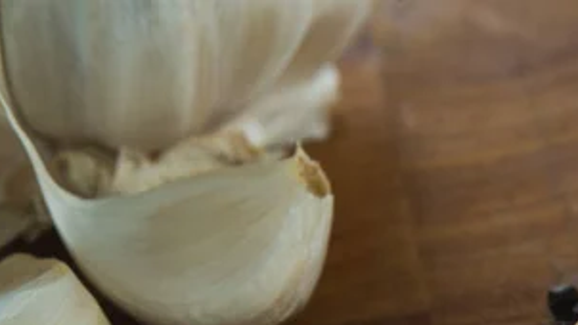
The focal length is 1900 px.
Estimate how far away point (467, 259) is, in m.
0.196
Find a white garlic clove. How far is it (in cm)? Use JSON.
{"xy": [200, 241], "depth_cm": 17.5}
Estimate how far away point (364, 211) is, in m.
0.202
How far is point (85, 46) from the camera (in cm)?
17.7
